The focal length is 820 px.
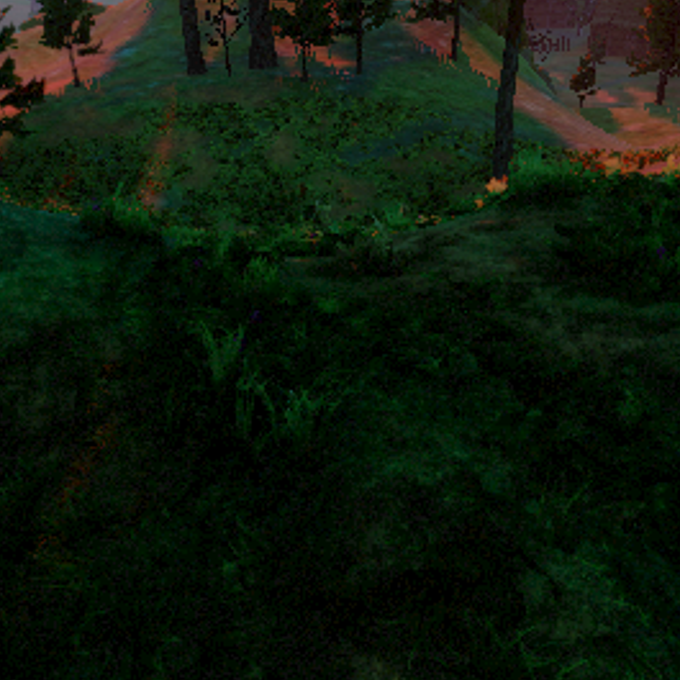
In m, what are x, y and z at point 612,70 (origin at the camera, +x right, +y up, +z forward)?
(25.19, 25.50, 84.89)

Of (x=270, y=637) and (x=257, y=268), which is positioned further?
(x=257, y=268)

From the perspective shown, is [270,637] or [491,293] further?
[491,293]

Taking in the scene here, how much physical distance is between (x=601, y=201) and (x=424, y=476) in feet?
15.0

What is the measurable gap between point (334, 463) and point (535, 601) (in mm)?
814

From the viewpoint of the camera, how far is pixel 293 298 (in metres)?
4.24

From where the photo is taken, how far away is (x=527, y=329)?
13.9 feet

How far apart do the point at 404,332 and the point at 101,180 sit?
31.9 m

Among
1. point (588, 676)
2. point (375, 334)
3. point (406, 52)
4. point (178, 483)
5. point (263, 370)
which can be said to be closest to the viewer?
point (588, 676)

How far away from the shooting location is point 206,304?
4.10 metres

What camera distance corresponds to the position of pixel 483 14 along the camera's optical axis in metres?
54.0

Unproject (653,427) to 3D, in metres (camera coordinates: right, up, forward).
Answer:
(1.18, -0.35, 3.40)

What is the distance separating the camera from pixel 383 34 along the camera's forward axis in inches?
1967

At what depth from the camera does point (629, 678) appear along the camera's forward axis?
2342 millimetres

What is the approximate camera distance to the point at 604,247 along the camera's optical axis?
5.09 m

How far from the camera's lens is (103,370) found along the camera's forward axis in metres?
3.49

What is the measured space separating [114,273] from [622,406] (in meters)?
2.43

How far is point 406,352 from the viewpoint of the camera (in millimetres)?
3760

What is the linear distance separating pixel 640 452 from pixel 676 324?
1.35m

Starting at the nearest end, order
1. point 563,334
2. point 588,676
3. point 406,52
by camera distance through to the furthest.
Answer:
1. point 588,676
2. point 563,334
3. point 406,52

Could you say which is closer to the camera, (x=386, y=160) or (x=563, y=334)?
(x=563, y=334)

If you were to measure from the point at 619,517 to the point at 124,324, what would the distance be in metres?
2.22

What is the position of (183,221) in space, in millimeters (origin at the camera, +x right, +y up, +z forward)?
(-5968, 4396, 30492)
